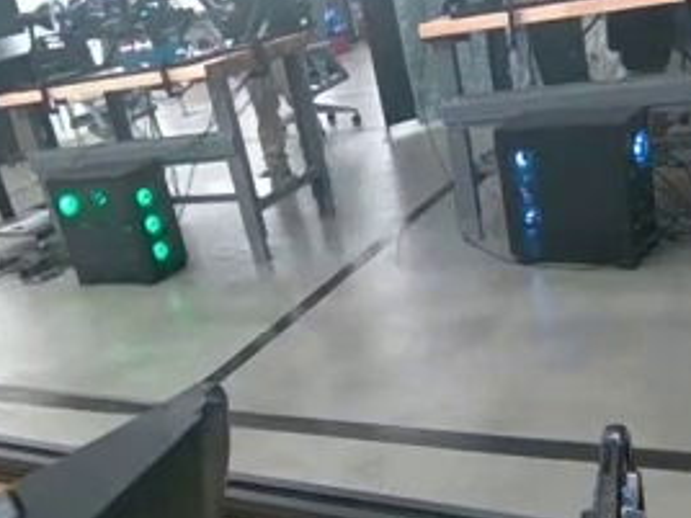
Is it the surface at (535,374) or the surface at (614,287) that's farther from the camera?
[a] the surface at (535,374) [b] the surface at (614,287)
[b] the surface at (614,287)
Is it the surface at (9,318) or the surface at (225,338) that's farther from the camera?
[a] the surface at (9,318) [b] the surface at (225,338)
[a] the surface at (9,318)
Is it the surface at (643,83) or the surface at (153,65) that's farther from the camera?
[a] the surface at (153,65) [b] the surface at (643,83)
[a] the surface at (153,65)
